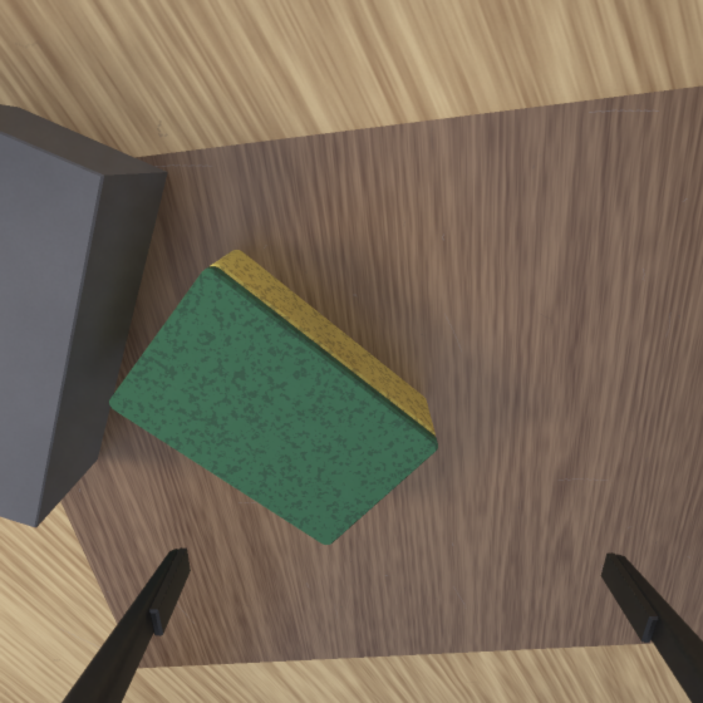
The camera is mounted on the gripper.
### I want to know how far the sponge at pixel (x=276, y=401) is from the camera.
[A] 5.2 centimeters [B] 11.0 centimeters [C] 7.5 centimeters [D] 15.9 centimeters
[D]

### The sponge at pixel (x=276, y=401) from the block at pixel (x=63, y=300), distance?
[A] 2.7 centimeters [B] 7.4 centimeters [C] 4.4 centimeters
[B]

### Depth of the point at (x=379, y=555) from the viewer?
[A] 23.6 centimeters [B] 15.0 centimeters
[A]

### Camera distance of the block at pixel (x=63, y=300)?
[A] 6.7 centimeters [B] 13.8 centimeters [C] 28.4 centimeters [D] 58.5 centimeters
[B]

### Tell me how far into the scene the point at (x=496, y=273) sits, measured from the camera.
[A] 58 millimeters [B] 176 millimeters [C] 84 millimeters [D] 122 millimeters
[B]

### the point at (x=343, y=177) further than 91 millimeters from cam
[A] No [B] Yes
[B]

